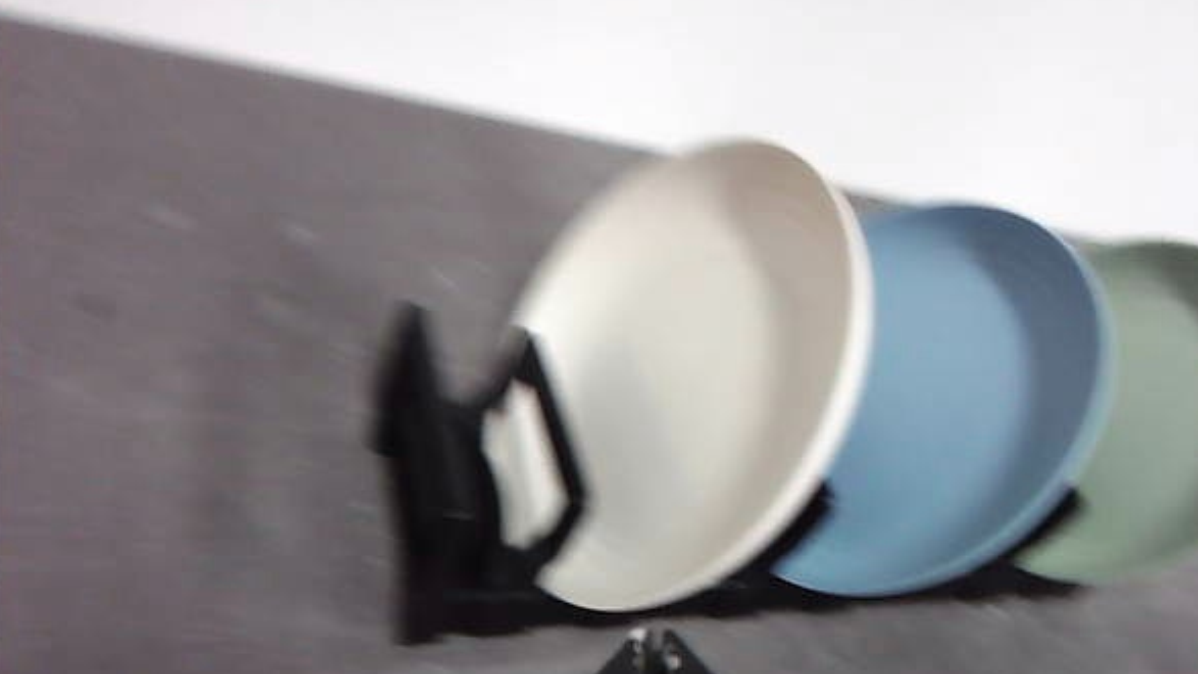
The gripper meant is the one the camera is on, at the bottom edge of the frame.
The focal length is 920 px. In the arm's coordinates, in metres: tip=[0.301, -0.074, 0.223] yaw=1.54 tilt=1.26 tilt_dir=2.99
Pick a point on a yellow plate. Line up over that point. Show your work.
Yellow plate: at (690, 372)
Spot straight below the gripper: below the image
Offset right in the image ≈ 0.054 m
Offset up in the image ≈ 0.251 m
Image right, in the arm's axes = (cos(yaw), sin(yaw)) = (cos(1.54), sin(1.54)) = (0.031, 1.000)
Image up, in the arm's axes = (-sin(yaw), cos(yaw)) = (-1.000, 0.031)
Move = offset right × image right + offset up × image up = 0.054 × (0.031, 1.000) + 0.251 × (-1.000, 0.031) = (-0.249, 0.062) m
Target = tip + move = (0.301, -0.074) + (-0.249, 0.062) = (0.052, -0.012) m
Distance to move = √((-0.249)² + 0.062²) = 0.257 m
Lined up before the move (within 0.02 m)? 0.257 ≥ 0.02, so no
